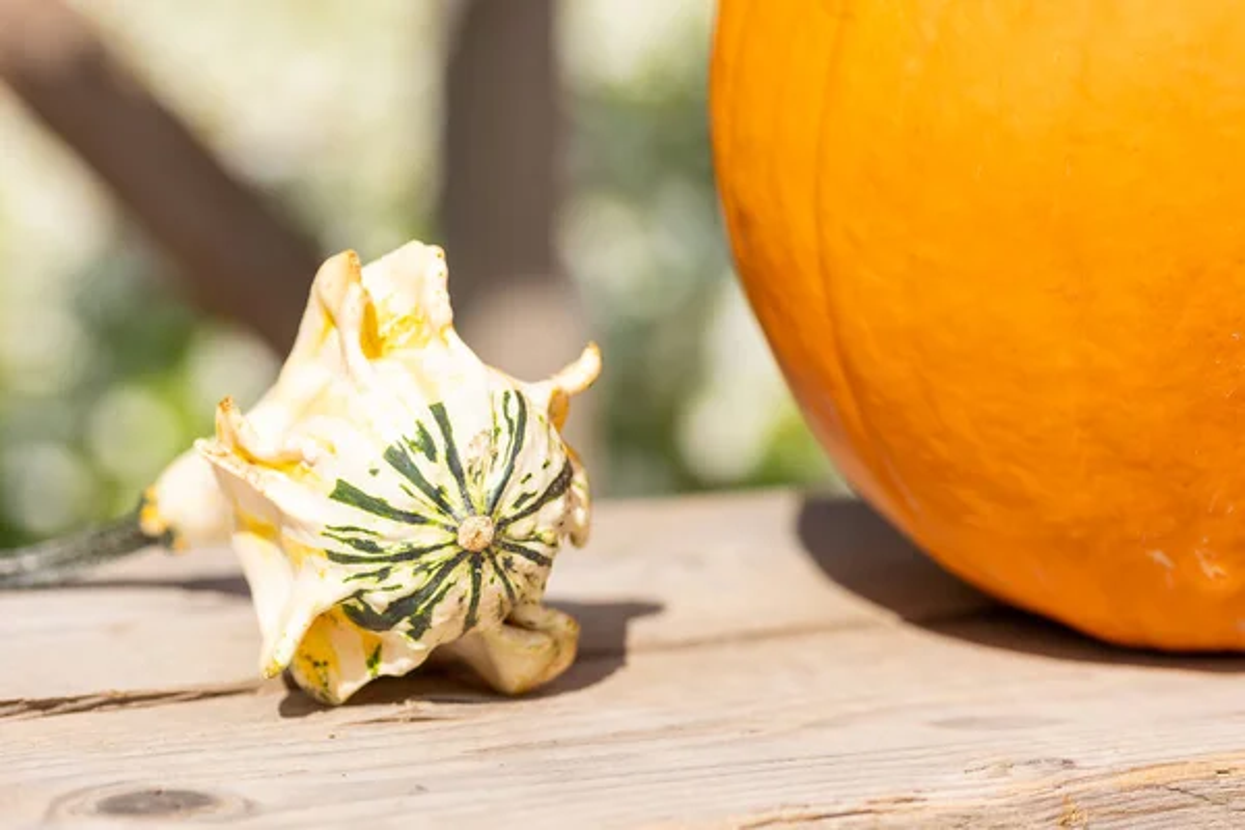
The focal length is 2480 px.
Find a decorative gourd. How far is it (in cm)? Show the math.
Position in the image: (391, 492)
Edges: (316, 277), (507, 692)
Span in pixels = √((507 - 316)² + (692 - 277)²) = 457 px
True span ≈ 9.5 cm
Distance = focal length × true span / span in pixels = 2480 × 9.5 / 457 = 51.6 cm
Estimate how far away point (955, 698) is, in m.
0.554
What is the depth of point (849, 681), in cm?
56.5
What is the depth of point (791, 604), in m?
0.631
